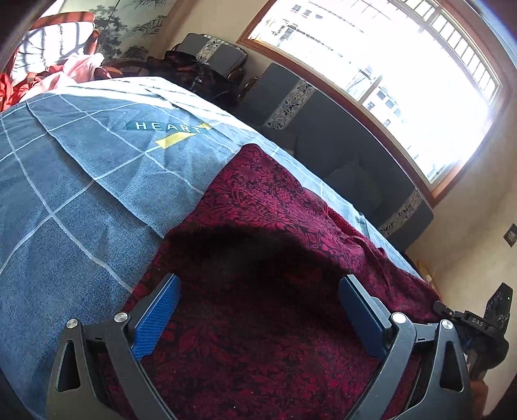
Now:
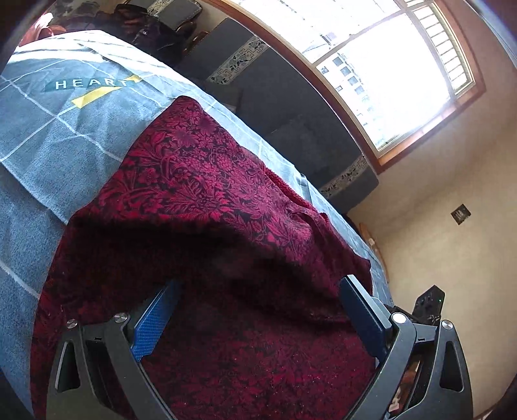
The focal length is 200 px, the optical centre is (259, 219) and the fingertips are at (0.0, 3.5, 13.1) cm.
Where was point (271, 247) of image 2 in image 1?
[325, 254]
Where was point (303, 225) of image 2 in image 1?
[356, 246]
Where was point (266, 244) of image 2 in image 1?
[321, 252]
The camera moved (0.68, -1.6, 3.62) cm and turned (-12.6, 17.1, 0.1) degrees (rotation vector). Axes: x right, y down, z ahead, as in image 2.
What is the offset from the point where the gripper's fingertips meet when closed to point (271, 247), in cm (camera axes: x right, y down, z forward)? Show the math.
Same point in image 1: (325, 254)
Lens distortion: too large to triangulate
Estimated depth ~ 13.6 cm
Right of the camera = (x - centre x) * depth / focal length = (271 - 259) * 13.6 / 200 = 0.8 cm
Down from the camera = (y - centre y) * depth / focal length = (247 - 219) * 13.6 / 200 = 1.9 cm
From the fingertips = (right, down, depth) - fingertips = (0.8, 1.9, 13.6) - (0.0, 3.5, 13.1) = (0.8, -1.6, 0.5) cm
Would closing now pinch that exact spot? maybe
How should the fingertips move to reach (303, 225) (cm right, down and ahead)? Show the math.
Same point in image 1: (356, 246)
Lens distortion: too large to triangulate
Estimated depth ~ 22.0 cm
Right of the camera ~ 5.0 cm
Down from the camera ~ 0.7 cm
From the fingertips = (right, down, depth) - fingertips = (5.0, 0.7, 22.0) - (0.0, 3.5, 13.1) = (5.0, -2.8, 8.9) cm
Would closing now pinch that exact spot? no
